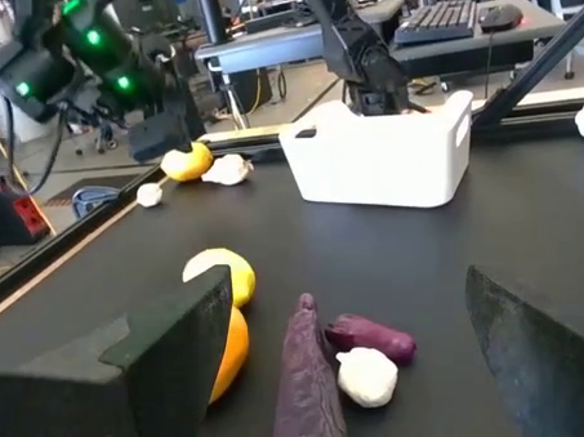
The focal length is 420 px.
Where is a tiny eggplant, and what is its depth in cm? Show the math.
Position in the image: (377, 338)
Opposite edges: (327, 326), (417, 349)
Apparent size = √((417 - 327)² + (349 - 326)²) = 93 px
Actual size ≈ 5.9 cm
Distance from the camera = focal length × actual size / apparent size = 420 × 5.9 / 93 = 26.6 cm
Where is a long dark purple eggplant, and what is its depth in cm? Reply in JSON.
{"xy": [310, 386], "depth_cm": 22.6}
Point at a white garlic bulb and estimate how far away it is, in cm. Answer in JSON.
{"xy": [368, 378], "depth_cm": 23.7}
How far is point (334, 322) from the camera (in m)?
0.279
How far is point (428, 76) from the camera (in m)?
0.865
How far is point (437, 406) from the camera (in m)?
0.238
